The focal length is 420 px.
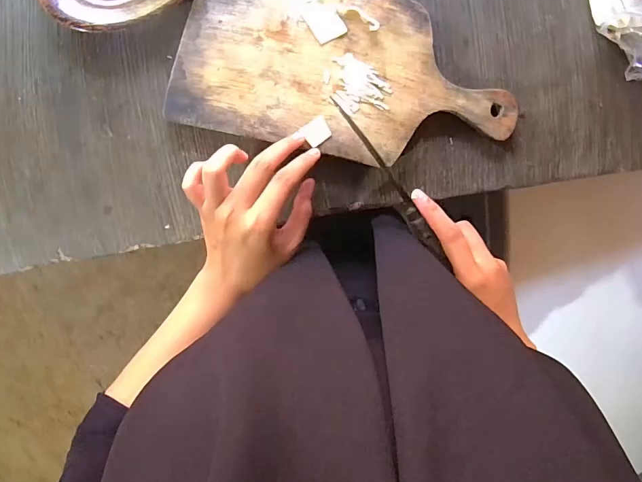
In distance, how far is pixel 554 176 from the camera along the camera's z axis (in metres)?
0.403

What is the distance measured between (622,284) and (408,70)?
52.7 cm

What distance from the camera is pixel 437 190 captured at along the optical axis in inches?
15.45

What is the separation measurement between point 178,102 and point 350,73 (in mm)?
151

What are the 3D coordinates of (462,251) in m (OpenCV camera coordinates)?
(0.111, 0.009, 0.317)

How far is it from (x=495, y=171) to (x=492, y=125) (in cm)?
5.0

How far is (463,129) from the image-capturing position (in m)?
0.377

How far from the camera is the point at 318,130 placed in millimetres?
348

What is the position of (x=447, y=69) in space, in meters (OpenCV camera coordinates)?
(0.120, -0.163, 0.366)

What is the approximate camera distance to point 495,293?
1.027ft

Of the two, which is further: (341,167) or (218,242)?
(341,167)

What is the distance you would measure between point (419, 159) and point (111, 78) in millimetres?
301

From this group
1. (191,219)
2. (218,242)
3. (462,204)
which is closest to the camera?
(218,242)

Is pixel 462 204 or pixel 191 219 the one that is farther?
pixel 462 204

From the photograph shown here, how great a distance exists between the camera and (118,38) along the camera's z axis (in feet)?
1.065

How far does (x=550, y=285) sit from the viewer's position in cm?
55.1

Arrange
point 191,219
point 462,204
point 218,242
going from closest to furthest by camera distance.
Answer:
point 218,242 < point 191,219 < point 462,204

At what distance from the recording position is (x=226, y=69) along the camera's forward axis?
331 mm

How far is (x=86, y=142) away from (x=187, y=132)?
10.3 centimetres

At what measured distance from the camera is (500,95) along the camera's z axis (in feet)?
1.190

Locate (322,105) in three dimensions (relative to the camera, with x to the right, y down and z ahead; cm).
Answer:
(0.1, -11.6, 34.7)

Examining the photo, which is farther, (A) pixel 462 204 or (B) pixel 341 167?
(A) pixel 462 204

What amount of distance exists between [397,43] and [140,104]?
237mm
